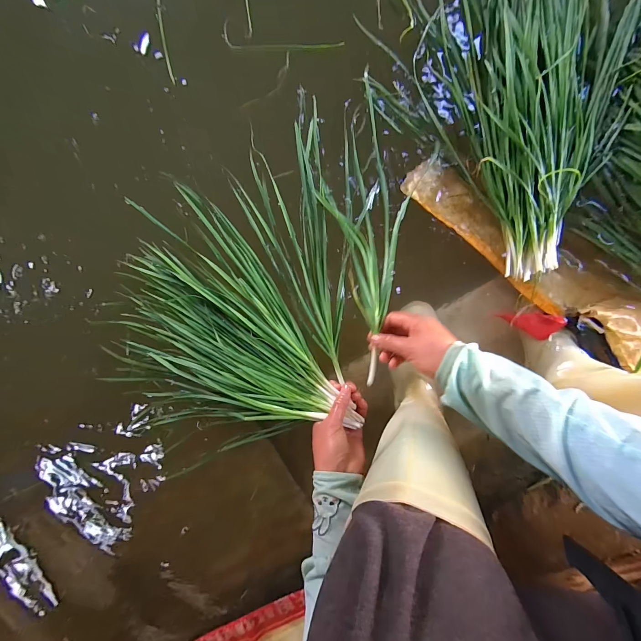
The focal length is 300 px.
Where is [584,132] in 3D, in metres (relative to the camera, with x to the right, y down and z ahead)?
(0.334, -0.237, 0.381)

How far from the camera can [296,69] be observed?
1.396 ft

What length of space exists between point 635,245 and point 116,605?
1.160m

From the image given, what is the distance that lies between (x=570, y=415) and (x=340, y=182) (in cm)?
38.0

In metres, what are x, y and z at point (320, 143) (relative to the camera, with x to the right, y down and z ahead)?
(0.000, -0.253, 0.432)

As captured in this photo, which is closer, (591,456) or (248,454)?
(591,456)

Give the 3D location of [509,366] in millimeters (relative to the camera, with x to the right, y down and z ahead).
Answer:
(192, 47, 308)

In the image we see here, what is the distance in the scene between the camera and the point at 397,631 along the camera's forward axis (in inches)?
6.08

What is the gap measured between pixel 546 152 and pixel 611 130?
0.319ft

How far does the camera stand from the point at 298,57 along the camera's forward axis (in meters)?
0.425

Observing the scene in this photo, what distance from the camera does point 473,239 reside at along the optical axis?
43.5 cm

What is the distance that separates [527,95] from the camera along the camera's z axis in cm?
36.4

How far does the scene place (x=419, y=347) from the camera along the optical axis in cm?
35.2

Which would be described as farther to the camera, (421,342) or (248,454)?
(248,454)

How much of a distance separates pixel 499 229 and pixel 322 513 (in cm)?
44.2

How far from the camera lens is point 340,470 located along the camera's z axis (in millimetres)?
384

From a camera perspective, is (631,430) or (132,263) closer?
(631,430)

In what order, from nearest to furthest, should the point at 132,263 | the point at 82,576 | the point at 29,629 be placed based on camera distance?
1. the point at 132,263
2. the point at 82,576
3. the point at 29,629

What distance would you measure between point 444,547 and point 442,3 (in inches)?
23.76

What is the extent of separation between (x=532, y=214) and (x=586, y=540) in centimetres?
46.4

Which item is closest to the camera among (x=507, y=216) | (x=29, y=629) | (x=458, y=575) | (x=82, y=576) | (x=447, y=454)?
(x=458, y=575)

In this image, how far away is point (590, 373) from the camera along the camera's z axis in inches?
15.25

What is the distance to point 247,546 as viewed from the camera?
23.26 inches
